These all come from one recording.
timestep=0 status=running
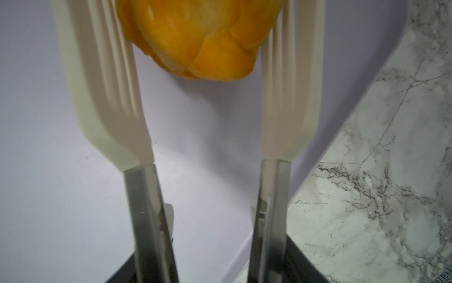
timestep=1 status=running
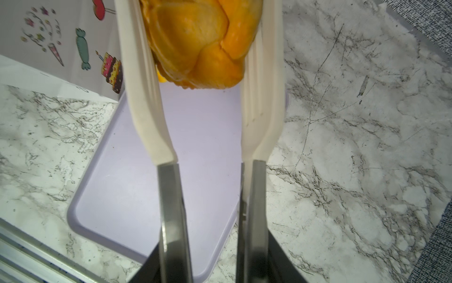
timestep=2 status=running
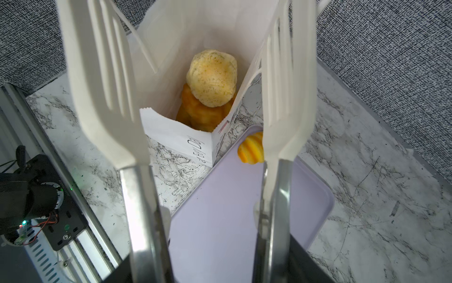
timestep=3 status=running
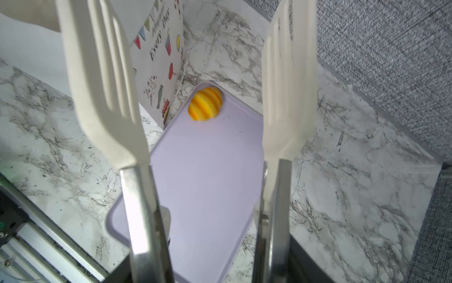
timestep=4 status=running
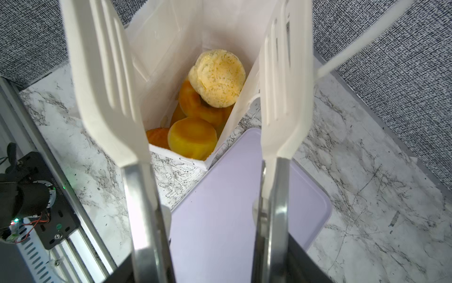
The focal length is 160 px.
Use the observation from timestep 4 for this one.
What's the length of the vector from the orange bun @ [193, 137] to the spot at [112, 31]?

About 15.6 centimetres

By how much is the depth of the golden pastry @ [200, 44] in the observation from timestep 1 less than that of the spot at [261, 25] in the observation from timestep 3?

39.4 centimetres

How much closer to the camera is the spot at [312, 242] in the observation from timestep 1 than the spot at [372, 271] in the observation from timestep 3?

6.4 centimetres

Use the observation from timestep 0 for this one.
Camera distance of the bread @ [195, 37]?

About 6.0 centimetres

